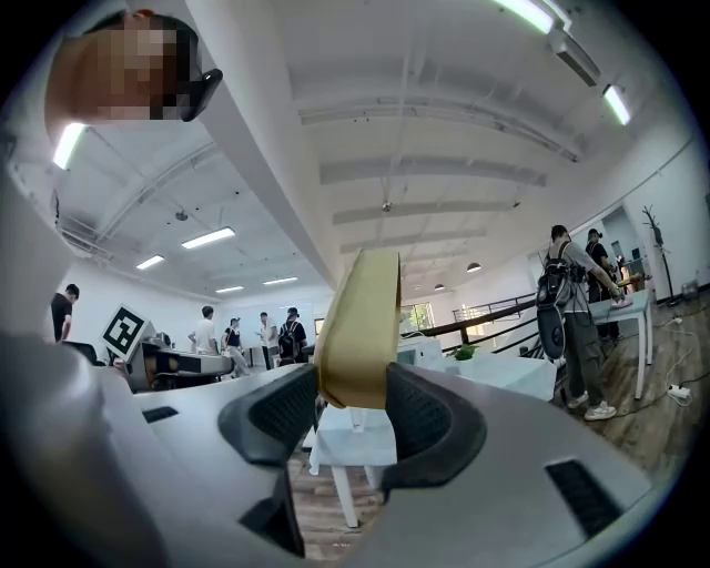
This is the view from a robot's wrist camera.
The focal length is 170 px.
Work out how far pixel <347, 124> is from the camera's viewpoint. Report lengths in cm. 181.9 cm
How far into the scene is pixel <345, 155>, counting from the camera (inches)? 92.7 in
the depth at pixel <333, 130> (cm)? 187.6 cm
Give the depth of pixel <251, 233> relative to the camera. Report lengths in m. 3.899 m
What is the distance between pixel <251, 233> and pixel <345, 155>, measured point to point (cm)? 307.5 cm
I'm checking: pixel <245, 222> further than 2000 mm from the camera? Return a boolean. true
